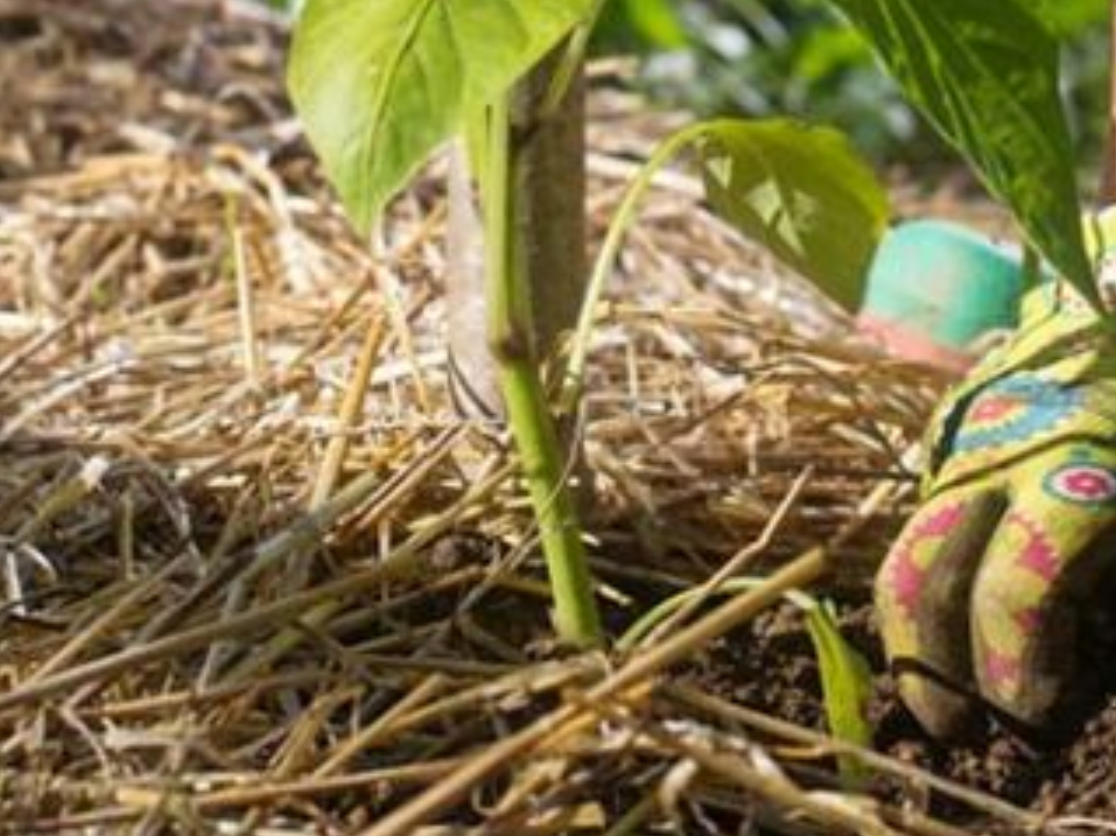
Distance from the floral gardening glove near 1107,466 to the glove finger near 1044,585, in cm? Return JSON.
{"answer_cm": 3.3}
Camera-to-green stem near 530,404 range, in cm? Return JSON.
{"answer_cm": 111.9}
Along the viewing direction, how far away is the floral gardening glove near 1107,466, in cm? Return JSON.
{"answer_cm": 112.2}
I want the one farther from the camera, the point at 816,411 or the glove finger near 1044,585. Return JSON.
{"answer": "point at 816,411"}
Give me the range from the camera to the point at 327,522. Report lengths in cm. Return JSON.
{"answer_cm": 117.9}
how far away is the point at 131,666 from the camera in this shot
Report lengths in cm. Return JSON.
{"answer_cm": 111.7}
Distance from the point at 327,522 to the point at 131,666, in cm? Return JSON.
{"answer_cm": 8.0}
